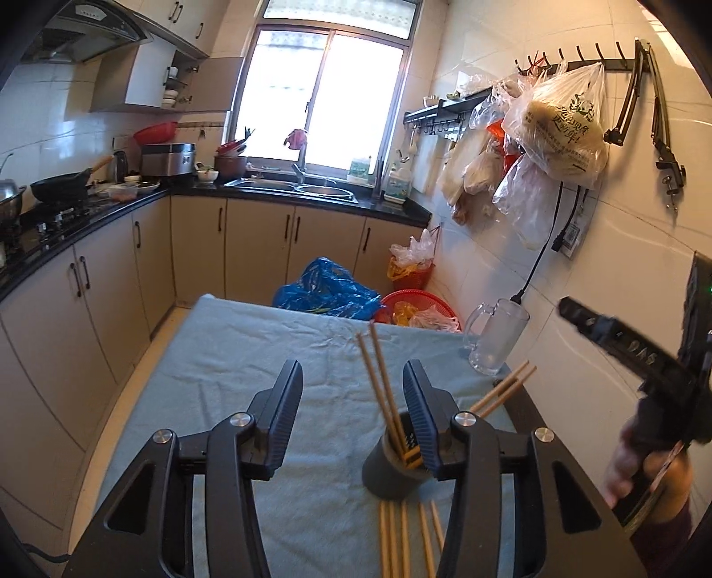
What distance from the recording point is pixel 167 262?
4.313ft

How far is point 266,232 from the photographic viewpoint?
4.474 ft

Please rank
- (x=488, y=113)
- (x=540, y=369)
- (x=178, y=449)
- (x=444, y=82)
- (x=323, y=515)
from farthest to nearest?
(x=444, y=82), (x=488, y=113), (x=540, y=369), (x=323, y=515), (x=178, y=449)

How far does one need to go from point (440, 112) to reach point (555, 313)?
1.109 m

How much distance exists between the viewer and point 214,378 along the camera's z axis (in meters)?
0.368

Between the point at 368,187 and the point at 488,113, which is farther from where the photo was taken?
the point at 368,187

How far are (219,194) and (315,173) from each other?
0.786m

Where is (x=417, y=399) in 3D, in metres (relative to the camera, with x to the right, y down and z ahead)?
(0.024, 0.040, 0.098)

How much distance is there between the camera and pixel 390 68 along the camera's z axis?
1.468 m

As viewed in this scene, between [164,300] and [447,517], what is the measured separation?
168.7 cm

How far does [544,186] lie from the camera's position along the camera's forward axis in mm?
561

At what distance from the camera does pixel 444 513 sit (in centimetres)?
25.3

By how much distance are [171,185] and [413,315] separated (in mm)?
1418

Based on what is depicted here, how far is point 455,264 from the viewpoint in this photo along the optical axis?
3.630 feet

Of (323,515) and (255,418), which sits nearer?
(255,418)

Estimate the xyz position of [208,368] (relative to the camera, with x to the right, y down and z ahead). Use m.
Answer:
(-0.231, 0.116, 0.380)

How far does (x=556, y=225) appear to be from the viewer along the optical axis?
560mm

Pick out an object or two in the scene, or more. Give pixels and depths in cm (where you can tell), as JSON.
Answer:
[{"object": "dark grey utensil holder", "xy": [392, 467], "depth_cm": 23.2}, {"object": "clear glass mug", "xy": [494, 343]}, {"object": "blue-grey cloth", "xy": [249, 356], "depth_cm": 43.2}]
